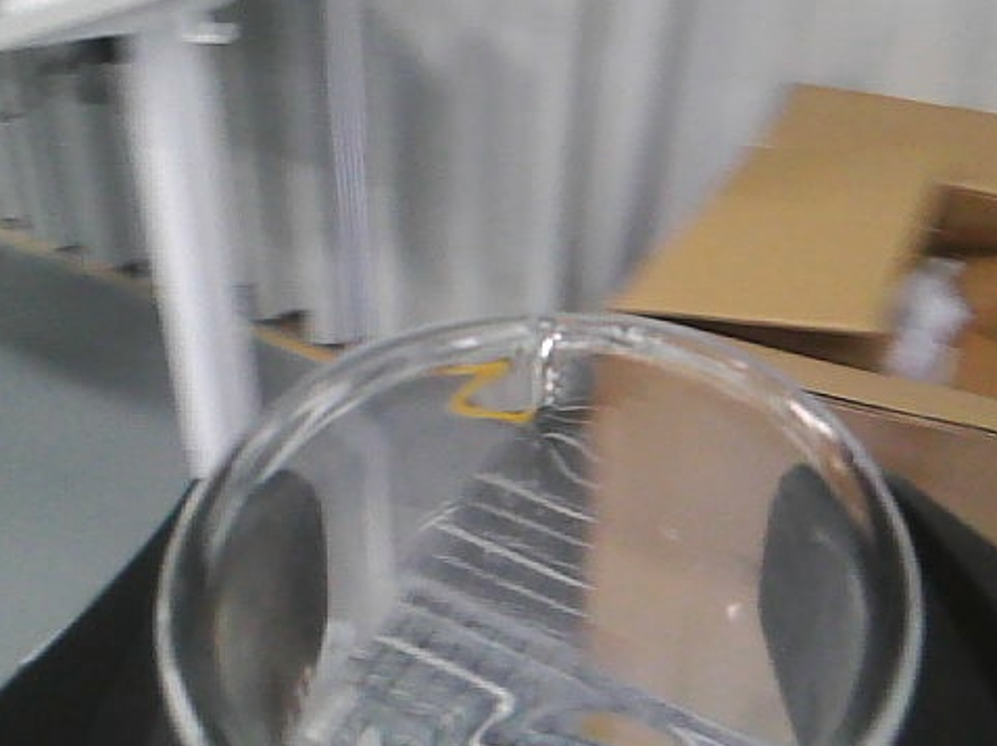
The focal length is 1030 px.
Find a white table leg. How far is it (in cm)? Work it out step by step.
Location: (197, 209)
Edges: (150, 257), (228, 245)
Apparent size = √((228 − 150)² + (257 − 245)²) = 79 px
Physical size ≈ 9.0 cm
Depth = focal length × physical size / apparent size = 1030 × 9.0 / 79 = 117.3 cm
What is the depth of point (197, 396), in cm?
134.0
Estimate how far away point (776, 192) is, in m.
1.06
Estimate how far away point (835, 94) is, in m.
1.34
